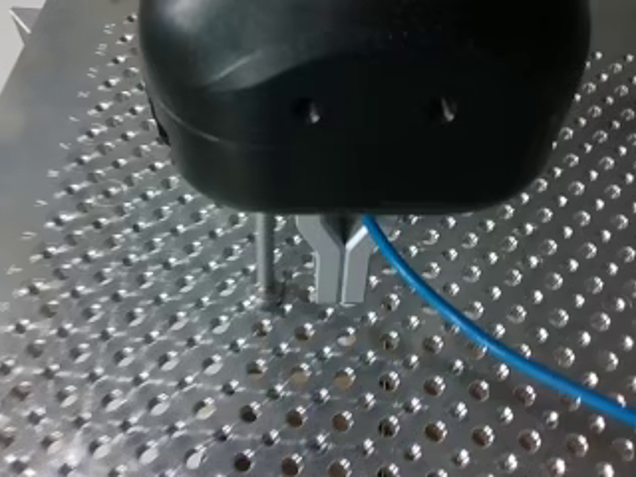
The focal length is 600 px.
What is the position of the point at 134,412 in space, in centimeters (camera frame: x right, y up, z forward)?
(-7.9, -7.5, 25.7)

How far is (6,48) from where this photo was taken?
1.335 ft

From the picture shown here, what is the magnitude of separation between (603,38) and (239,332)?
0.31 m

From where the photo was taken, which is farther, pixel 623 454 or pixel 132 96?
pixel 132 96

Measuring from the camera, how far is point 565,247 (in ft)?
1.04

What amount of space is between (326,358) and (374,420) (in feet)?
0.12

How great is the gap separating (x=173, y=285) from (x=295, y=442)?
9.6 cm

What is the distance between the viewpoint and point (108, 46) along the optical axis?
1.247 ft

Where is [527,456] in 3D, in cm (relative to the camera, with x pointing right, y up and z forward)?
(8.8, -9.2, 25.6)

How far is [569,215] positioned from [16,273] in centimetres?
28.4

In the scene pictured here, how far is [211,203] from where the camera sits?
1.048 ft

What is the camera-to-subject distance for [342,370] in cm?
27.2

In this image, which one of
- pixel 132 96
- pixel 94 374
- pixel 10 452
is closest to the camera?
pixel 10 452

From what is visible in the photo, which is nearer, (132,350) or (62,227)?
(132,350)

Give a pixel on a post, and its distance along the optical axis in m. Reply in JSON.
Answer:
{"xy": [265, 259], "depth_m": 0.263}

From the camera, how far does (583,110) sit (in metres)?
0.37

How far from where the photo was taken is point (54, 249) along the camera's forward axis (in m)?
0.30

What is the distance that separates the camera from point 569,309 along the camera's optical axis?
296 mm
